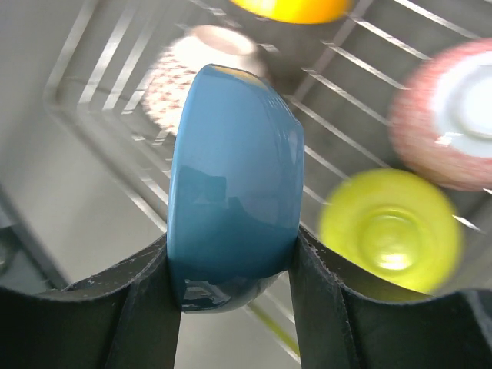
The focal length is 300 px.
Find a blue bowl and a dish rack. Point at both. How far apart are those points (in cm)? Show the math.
Blue bowl: pixel (238, 173), depth ≈ 9.6 cm
Dish rack: pixel (339, 71), depth ≈ 29.7 cm
Offset in the image plane ≈ 14.6 cm
Depth offset = 29.7 − 9.6 = 20.1 cm
Distance = √(offset in the image plane² + depth offset²) = √(14.6² + 20.1²) = 24.8 cm
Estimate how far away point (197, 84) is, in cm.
10.3
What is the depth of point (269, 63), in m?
0.328
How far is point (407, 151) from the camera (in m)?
0.240
